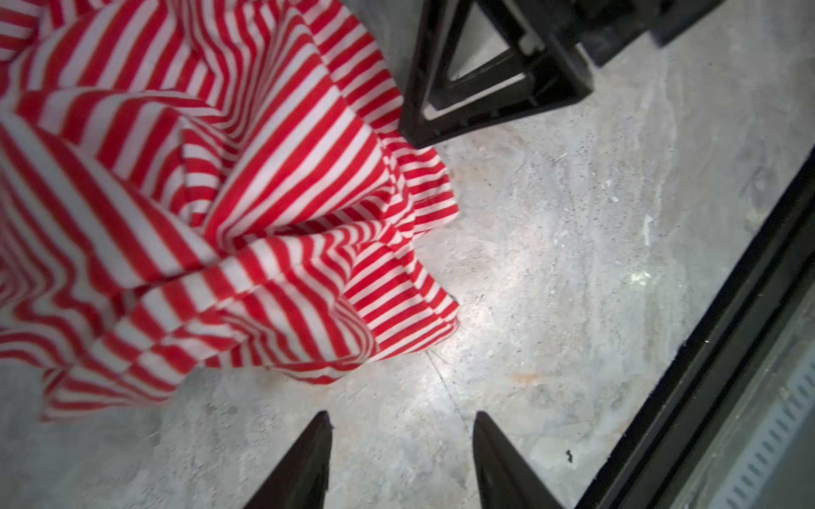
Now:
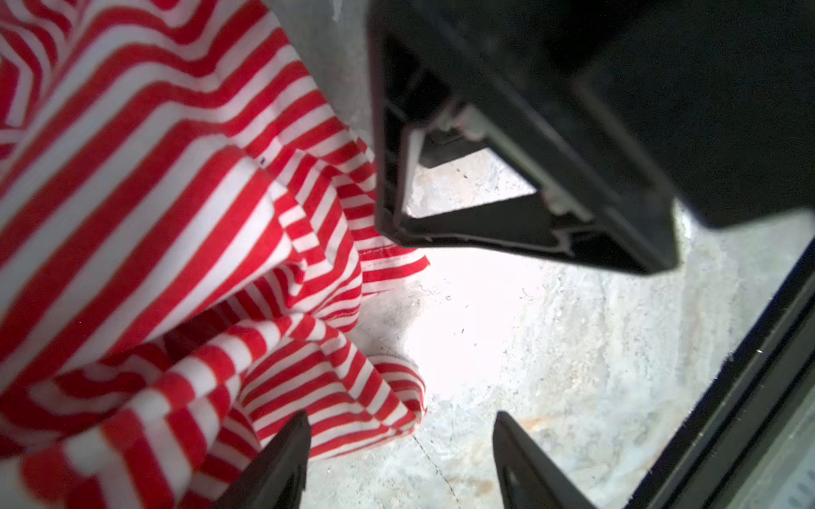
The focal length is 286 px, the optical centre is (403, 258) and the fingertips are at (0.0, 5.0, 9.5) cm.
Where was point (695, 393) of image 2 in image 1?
[658, 370]
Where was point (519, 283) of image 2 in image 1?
[524, 265]
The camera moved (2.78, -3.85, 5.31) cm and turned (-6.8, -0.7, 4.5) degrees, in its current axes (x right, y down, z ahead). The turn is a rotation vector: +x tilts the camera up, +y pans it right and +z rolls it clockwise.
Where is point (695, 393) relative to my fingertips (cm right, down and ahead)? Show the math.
Same point in image 1: (658, 370)
Lens distortion: small
With the camera's turn undone = (658, 370) rotated by (6.8, 0.7, -4.5) degrees = (662, 314)
Parallax in y = 314 - 393 = -79 px
Pixels from centre = 314 - 258 = 56 px
Depth = (focal length * move down - pixels from centre * move ahead) / parallax = (286 * (-3.85) - 56 * 5.31) / (-79) = (-1101.1 - 297.36) / (-79) = -1398.46 / (-79) = 17.7 cm
Right of the camera: about 18.2 cm
Down from the camera: about 7.8 cm
Offset = (right, down, depth) - fingertips = (18.2, 7.8, 17.7) - (0.0, 5.0, 9.5) = (18.2, 2.8, 8.2) cm
Between the fingers? no
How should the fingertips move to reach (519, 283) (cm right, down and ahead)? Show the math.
Same point in image 1: (524, 265)
Lens distortion: small
With the camera's turn undone = (524, 265) rotated by (6.8, 0.7, -4.5) degrees = (528, 221)
Parallax in y = 221 - 283 = -62 px
Pixels from centre = 221 - 258 = -37 px
Depth = (focal length * move down - pixels from centre * move ahead) / parallax = (286 * (-3.85) - (-37) * 5.31) / (-62) = (-1101.1 - (-196.47)) / (-62) = -904.63 / (-62) = 14.6 cm
Right of the camera = (x - centre x) * depth / focal length = (519 - 403) * 14.6 / 286 = 5.9 cm
Down from the camera = (y - centre y) * depth / focal length = (283 - 258) * 14.6 / 286 = 1.3 cm
Offset = (right, down, depth) - fingertips = (5.9, 1.3, 14.6) - (0.0, 5.0, 9.5) = (5.9, -3.7, 5.1) cm
Between the fingers? no
